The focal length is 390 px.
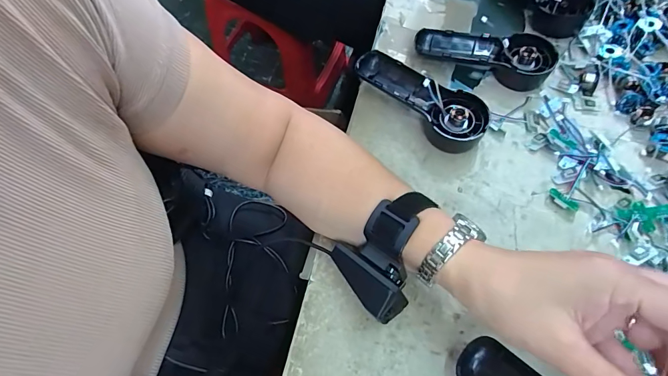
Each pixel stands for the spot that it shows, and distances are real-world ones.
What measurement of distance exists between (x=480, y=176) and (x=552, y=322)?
7.61 inches

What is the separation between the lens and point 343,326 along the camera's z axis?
0.328 meters

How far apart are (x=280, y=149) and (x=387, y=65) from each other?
0.171 m

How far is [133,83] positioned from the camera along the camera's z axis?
0.735ft

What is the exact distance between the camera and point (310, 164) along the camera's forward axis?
12.74 inches

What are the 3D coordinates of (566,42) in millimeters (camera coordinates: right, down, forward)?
(280, -175, 465)

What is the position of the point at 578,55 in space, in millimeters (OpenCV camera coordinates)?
(289, -157, 458)

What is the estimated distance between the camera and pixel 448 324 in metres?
0.327

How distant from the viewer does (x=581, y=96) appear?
42.6 centimetres

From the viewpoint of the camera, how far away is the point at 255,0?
807 millimetres

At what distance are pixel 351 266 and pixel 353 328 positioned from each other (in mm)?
57

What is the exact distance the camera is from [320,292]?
34.0 cm

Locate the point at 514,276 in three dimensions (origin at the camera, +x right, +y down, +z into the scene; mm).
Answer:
(112, 55, 239)

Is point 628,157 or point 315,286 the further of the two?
point 628,157

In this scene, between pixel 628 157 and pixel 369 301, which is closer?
pixel 369 301

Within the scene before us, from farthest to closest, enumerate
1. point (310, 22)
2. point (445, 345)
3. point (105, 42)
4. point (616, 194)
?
point (310, 22)
point (616, 194)
point (445, 345)
point (105, 42)

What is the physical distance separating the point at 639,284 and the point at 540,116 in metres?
0.246

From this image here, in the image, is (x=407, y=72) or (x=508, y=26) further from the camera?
(x=508, y=26)

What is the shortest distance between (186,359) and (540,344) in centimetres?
29.9

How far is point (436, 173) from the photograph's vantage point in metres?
0.392

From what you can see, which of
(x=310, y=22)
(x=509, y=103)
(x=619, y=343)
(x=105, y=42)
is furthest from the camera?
(x=310, y=22)

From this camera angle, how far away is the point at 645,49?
0.448m

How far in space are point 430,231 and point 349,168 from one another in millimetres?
85
